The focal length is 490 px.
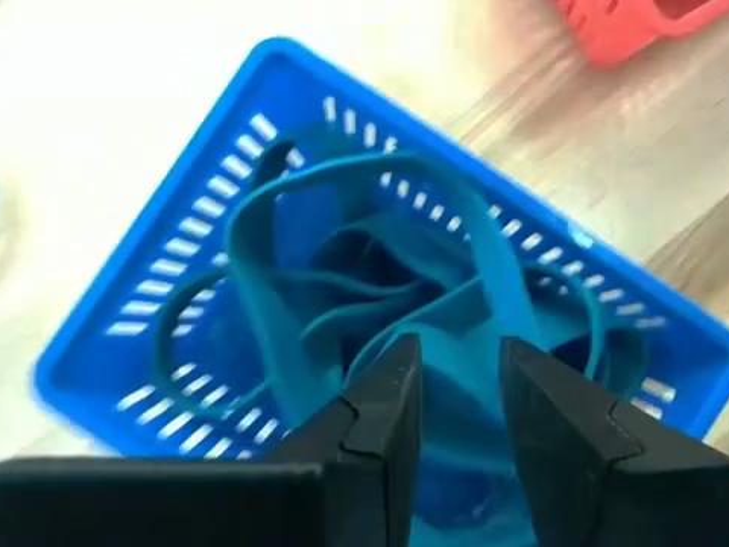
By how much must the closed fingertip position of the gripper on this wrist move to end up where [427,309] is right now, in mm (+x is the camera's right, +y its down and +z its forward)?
(-3, -10, 31)

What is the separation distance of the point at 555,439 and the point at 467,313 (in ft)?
0.22

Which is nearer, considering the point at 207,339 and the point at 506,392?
the point at 506,392

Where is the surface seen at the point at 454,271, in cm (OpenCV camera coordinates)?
(2.7, -0.1, 14.5)

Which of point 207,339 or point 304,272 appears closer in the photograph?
point 304,272

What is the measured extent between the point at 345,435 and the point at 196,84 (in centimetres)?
16.5

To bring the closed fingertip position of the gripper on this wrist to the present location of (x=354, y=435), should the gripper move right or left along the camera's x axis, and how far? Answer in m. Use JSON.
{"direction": "left", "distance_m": 0.022}

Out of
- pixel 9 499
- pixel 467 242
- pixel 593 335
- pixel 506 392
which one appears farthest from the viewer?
pixel 467 242

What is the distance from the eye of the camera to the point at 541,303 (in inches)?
5.31

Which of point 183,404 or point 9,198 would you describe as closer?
point 183,404

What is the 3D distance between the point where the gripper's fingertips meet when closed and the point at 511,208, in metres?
0.04

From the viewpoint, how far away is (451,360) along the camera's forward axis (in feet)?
0.43

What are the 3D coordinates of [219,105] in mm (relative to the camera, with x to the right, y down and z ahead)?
(-36, -43, 129)

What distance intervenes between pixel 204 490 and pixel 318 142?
0.12 m

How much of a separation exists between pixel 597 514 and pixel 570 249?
79mm

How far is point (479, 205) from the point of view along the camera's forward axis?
12.6cm

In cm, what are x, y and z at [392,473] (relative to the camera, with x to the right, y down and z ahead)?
(0.4, 2.7, 6.7)

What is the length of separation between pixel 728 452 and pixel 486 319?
0.12 meters

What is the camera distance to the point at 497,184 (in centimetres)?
12.2

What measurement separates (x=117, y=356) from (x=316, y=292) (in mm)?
59

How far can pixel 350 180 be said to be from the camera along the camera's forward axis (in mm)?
146

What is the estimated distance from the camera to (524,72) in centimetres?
17.9

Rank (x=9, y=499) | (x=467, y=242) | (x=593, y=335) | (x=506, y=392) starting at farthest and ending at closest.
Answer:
(x=467, y=242) → (x=593, y=335) → (x=506, y=392) → (x=9, y=499)

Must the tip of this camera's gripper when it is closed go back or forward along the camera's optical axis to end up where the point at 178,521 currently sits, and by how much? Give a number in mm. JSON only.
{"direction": "back", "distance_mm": 71}

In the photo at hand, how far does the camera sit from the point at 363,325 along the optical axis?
155mm

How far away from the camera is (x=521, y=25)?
18.0 cm

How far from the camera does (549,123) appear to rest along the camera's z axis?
7.02 inches
